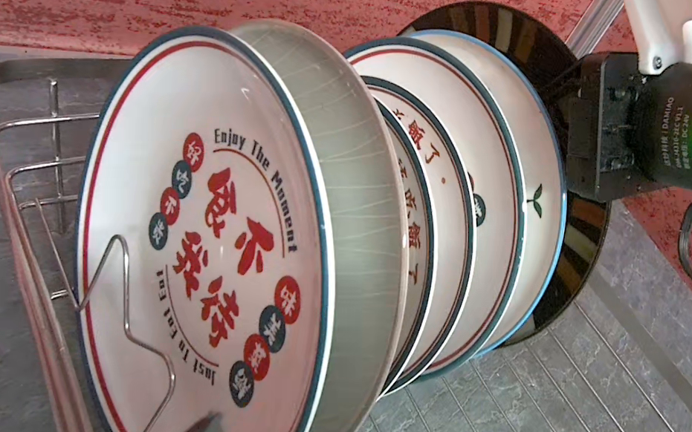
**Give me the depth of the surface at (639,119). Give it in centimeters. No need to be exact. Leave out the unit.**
20

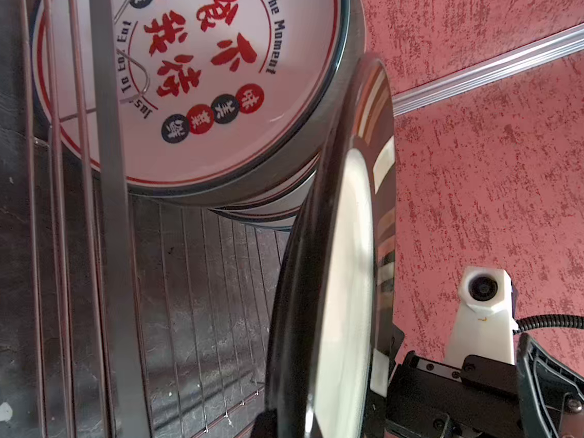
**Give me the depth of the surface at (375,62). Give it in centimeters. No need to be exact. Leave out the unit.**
13

